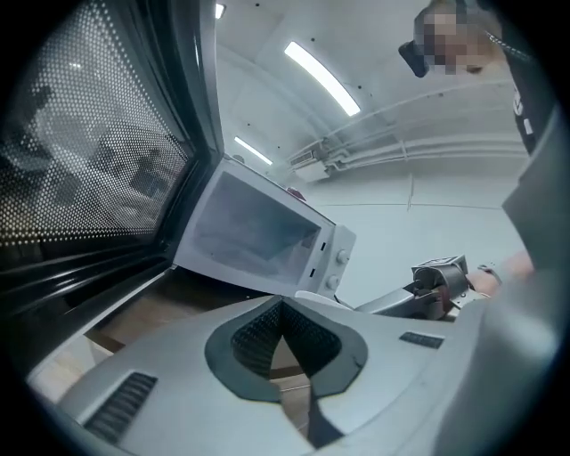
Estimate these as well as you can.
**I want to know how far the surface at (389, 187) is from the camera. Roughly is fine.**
About 1.9 m.

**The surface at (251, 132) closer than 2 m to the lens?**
No.

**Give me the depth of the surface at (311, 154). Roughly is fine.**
About 2.7 m.

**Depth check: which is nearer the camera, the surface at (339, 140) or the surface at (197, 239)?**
The surface at (197, 239).

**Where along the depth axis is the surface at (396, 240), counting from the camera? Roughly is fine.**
About 1.5 m.

